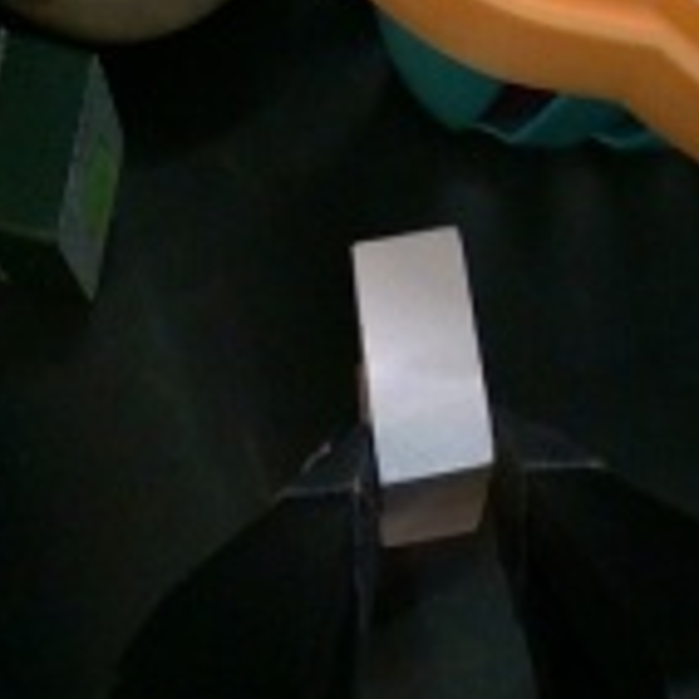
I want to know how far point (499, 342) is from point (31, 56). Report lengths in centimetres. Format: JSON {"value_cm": 12}
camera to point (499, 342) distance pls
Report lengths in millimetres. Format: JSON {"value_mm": 196}
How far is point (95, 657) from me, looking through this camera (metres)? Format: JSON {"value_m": 0.18}
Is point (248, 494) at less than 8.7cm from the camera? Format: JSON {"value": false}
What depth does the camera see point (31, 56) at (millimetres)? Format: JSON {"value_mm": 177}
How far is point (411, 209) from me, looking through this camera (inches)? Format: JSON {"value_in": 8}
